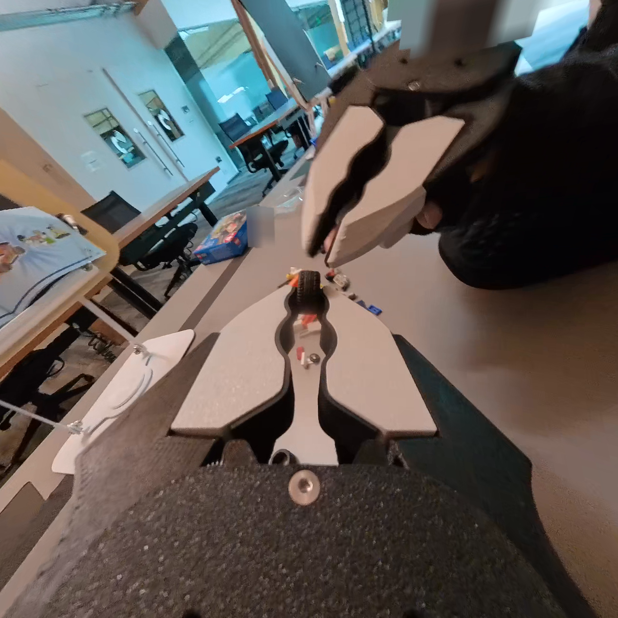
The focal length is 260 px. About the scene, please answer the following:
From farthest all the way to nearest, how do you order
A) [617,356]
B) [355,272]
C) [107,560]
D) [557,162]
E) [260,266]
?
[260,266], [355,272], [557,162], [617,356], [107,560]

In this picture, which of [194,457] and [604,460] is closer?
[194,457]

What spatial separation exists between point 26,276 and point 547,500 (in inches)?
19.86

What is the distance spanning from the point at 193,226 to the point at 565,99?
8.690ft

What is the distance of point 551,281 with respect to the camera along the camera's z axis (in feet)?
0.733

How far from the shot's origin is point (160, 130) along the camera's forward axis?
477.5cm

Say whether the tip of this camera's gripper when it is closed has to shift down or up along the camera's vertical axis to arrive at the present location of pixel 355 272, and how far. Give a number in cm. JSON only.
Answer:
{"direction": "up", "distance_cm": 4.2}

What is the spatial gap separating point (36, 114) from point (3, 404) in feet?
17.210

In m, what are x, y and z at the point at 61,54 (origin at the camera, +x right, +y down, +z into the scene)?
(-3.481, -3.576, 3.645)

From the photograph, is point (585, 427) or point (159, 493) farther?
point (585, 427)

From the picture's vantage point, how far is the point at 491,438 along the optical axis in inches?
2.44

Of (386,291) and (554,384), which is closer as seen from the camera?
(554,384)

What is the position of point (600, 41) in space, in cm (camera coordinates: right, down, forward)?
(53.6, -49.1, 47.7)

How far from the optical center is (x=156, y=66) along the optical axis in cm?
476.8

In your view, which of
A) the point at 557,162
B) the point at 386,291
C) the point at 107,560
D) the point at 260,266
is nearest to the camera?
the point at 107,560

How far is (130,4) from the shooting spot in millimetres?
4192

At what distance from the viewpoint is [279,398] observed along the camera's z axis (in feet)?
0.231

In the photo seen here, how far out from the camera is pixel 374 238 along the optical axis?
12.7 cm

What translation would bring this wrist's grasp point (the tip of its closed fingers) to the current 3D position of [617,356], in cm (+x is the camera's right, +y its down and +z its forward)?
(20.3, 4.0, 2.6)

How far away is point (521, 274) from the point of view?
227 mm

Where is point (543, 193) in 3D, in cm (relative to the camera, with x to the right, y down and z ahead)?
(19.3, -9.5, 21.4)

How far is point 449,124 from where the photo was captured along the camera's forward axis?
0.127 meters

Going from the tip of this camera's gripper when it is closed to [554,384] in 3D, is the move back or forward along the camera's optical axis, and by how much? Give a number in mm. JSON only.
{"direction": "forward", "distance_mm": 30}

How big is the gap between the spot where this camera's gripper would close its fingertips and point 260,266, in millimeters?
394

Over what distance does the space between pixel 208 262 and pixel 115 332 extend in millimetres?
2265

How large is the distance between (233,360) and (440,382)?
2.48 inches

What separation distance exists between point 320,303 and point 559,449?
6.64 inches
